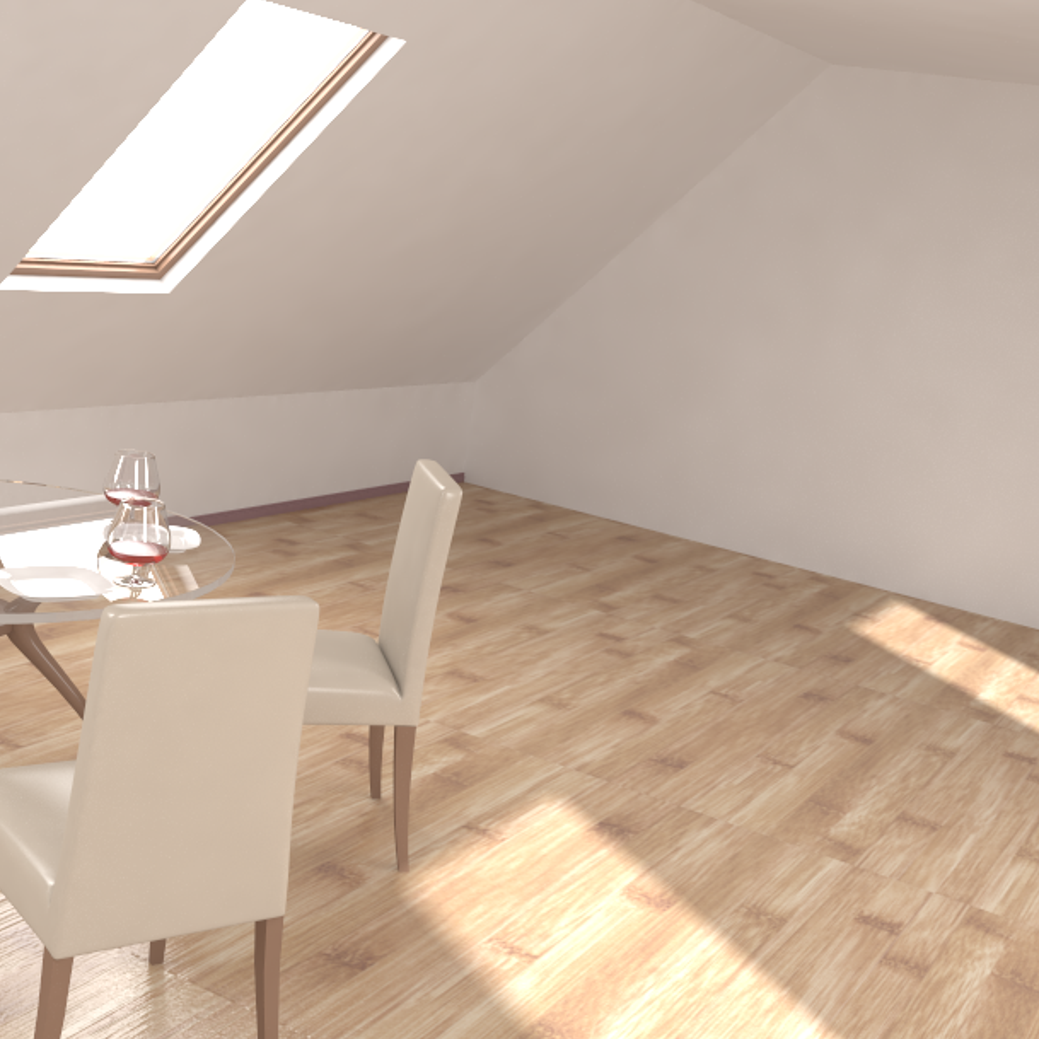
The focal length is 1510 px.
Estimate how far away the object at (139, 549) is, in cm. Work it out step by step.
Endpoints: (133, 498), (133, 595)
Real size ≈ 21.6 cm
Size in pixels = 595 − 498 = 97 px
Distance from the camera = focal length × real size ÷ size in pixels = 1510 × 21.6 ÷ 97 = 336.2 cm
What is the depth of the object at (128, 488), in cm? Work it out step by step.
Endpoints: (119, 451), (119, 518)
Real size ≈ 16.9 cm
Size in pixels = 518 − 451 = 67 px
Distance from the camera = focal length × real size ÷ size in pixels = 1510 × 16.9 ÷ 67 = 380.9 cm
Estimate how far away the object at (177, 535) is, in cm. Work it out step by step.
Endpoints: (104, 532), (201, 541)
Real size ≈ 23.9 cm
Size in pixels = √((201 − 104)² + (541 − 532)²) = 97 px
Distance from the camera = focal length × real size ÷ size in pixels = 1510 × 23.9 ÷ 97 = 372.1 cm
